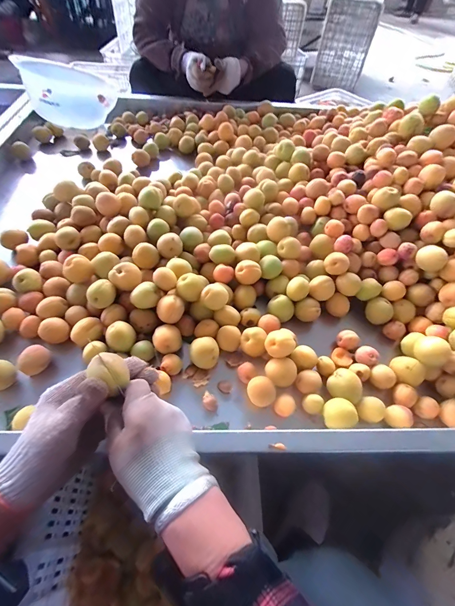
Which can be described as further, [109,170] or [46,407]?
[109,170]

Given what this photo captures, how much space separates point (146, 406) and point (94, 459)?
480 mm

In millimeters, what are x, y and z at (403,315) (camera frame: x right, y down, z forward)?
(317, 22, 524)

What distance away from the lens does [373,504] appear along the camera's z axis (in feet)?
2.42

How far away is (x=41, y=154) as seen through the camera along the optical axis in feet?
2.79

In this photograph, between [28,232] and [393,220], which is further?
[28,232]

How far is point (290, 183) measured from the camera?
0.67m

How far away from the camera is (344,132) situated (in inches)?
32.11

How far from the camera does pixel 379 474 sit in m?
0.74

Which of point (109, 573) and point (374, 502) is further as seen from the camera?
point (374, 502)

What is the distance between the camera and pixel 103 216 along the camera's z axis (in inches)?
24.09

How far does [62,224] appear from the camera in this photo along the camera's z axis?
0.60 metres

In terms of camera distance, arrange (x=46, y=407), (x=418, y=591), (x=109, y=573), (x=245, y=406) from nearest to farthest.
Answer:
(x=46, y=407) < (x=245, y=406) < (x=418, y=591) < (x=109, y=573)

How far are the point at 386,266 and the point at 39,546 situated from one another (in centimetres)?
74.7

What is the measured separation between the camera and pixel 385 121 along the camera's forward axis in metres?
0.69

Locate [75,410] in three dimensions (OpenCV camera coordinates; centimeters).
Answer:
(-14.2, 10.0, 27.2)

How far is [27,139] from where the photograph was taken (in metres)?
0.83

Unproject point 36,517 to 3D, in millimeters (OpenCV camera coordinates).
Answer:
(-293, 330, 447)

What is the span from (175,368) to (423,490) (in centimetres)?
73.2

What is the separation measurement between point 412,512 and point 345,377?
1.940 feet

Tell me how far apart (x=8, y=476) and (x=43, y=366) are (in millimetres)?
219

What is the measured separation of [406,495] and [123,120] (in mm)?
1290

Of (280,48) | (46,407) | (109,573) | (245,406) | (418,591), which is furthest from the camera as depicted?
(280,48)
